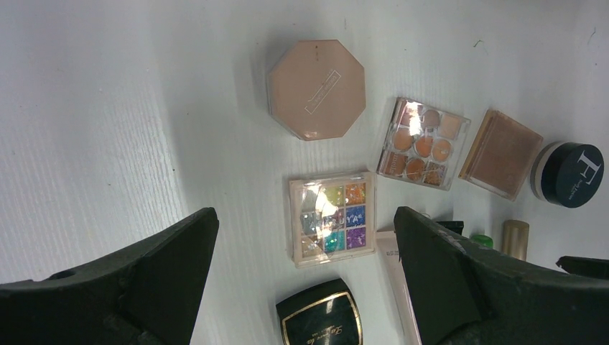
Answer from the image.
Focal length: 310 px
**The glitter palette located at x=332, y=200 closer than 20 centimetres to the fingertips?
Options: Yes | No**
Yes

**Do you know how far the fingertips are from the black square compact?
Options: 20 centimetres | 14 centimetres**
14 centimetres

